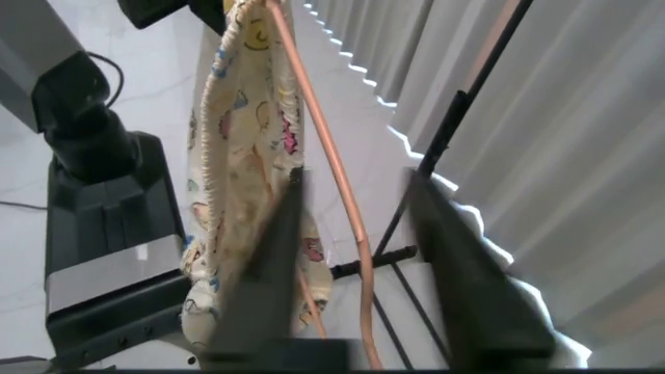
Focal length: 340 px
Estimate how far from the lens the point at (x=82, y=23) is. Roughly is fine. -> 202 centimetres.
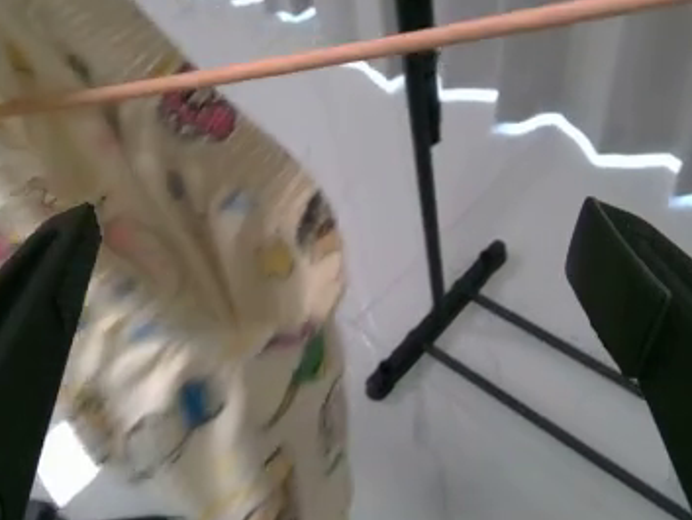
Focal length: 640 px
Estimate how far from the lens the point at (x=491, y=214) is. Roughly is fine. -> 136 centimetres.
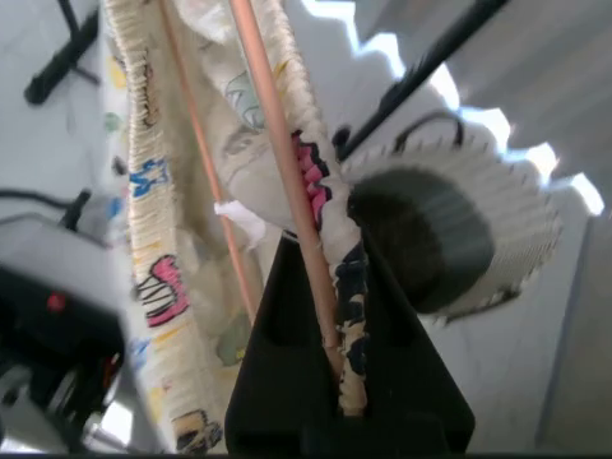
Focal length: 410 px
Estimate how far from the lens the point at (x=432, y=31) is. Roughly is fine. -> 120 centimetres.
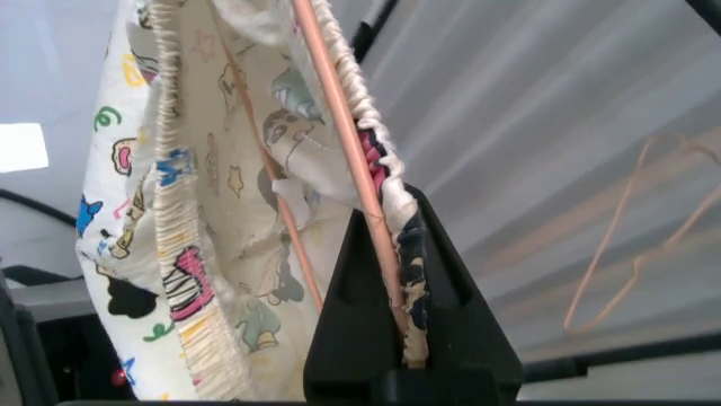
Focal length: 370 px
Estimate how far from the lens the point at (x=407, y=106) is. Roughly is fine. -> 148 centimetres.
